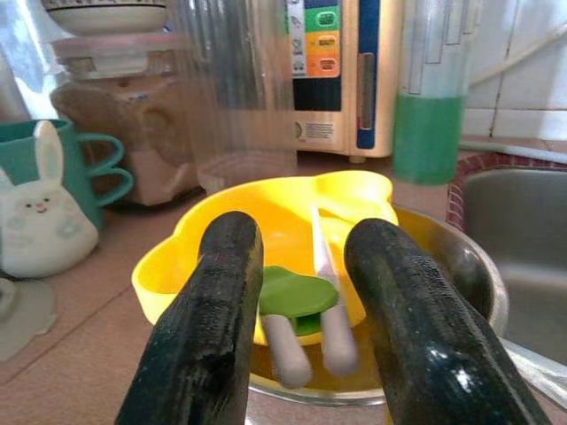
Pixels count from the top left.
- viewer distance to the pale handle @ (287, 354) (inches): 3.4
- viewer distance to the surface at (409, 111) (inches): 12.4
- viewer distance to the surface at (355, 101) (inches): 13.1
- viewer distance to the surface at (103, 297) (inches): 8.6
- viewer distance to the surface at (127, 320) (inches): 7.9
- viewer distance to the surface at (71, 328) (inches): 7.8
